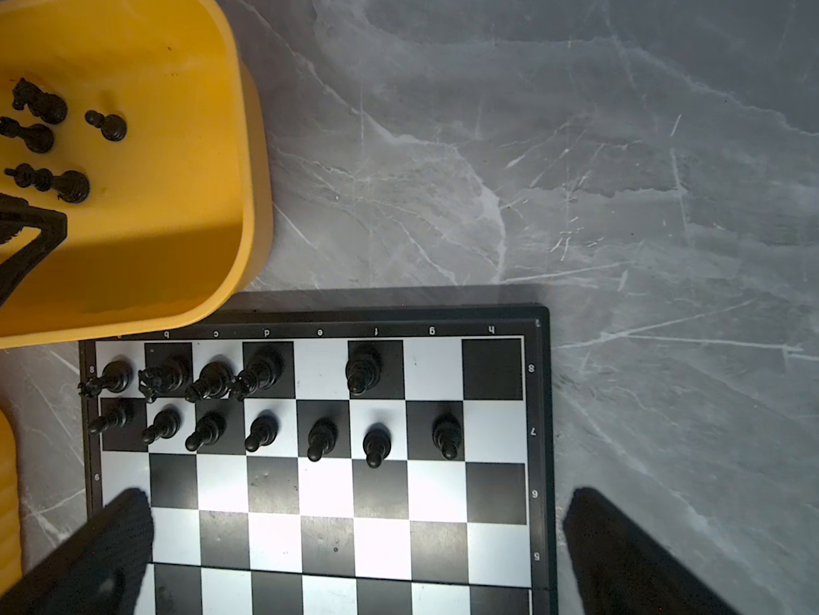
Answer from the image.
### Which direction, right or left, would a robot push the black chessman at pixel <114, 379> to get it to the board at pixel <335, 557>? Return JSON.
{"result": "right"}

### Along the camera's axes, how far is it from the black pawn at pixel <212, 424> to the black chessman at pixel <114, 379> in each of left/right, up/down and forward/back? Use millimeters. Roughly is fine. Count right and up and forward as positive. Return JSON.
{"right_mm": -59, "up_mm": 24, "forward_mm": 3}

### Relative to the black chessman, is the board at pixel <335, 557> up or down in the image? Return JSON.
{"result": "down"}

